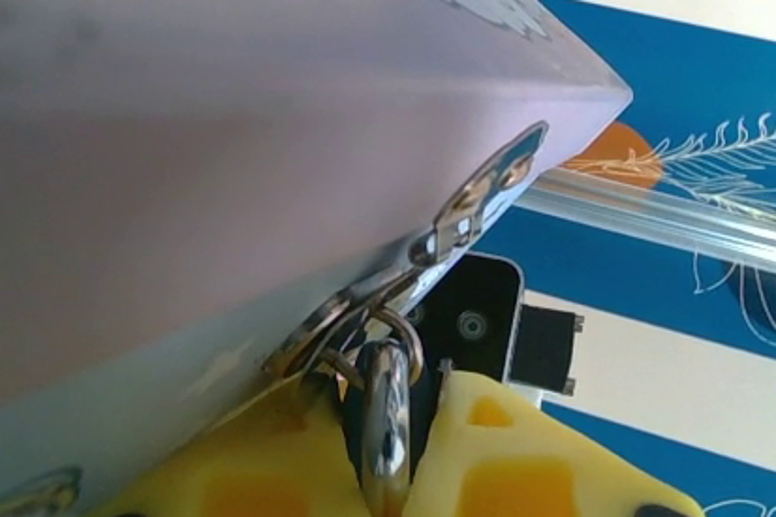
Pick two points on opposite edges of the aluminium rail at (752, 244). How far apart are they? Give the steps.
True size ≈ 5.5 cm
Endpoints: (747, 266), (760, 217)
Apparent size = √((760 - 747)² + (266 - 217)²) = 51 px
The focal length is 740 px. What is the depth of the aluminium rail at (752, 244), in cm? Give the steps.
Depth = focal length × true size / apparent size = 740 × 5.5 / 51 = 79.8 cm
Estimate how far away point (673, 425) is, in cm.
71.3
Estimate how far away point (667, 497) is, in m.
0.065
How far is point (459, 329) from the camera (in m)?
0.215
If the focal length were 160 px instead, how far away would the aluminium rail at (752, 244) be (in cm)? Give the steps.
Depth = focal length × true size / apparent size = 160 × 5.5 / 51 = 17.3 cm
